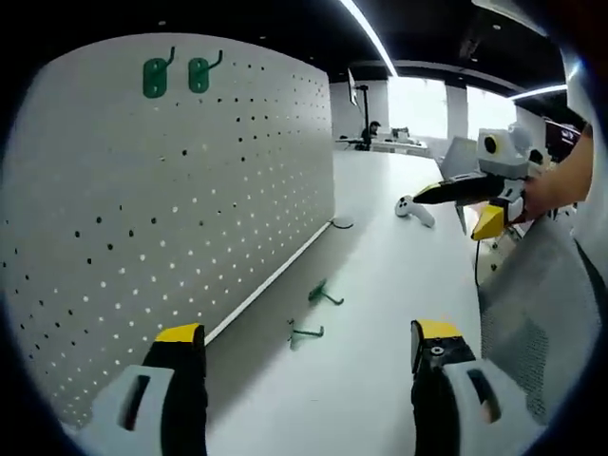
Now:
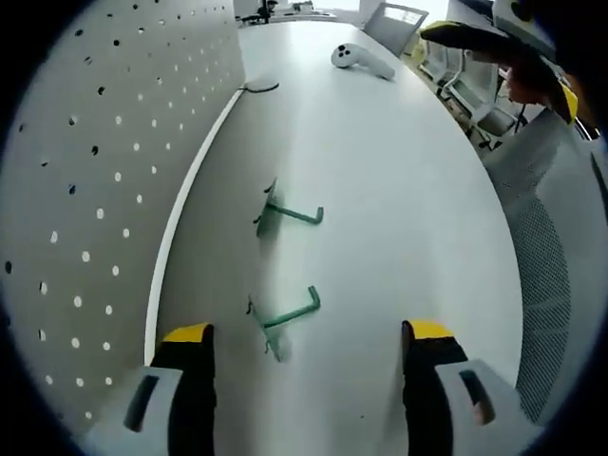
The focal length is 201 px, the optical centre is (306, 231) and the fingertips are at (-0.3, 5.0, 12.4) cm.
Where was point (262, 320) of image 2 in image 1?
[294, 328]
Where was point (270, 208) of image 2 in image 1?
[319, 291]
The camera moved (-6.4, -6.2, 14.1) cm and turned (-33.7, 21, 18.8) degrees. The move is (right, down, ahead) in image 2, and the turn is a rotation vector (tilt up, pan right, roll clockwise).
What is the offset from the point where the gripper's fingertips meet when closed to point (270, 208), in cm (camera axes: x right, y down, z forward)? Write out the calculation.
Same point in image 1: (319, 291)
Lens distortion: too large to triangulate
Estimated depth ≈ 14.9 cm
Right of the camera = (x - centre x) * depth / focal length = (270 - 306) * 14.9 / 201 = -2.7 cm
Down from the camera = (y - centre y) * depth / focal length = (208 - 231) * 14.9 / 201 = -1.7 cm
From the fingertips = (right, down, depth) - fingertips = (-2.7, -1.7, 14.9) - (-0.3, 5.0, 12.4) = (-2.4, -6.7, 2.5) cm
Is that point where the fingertips would close? no
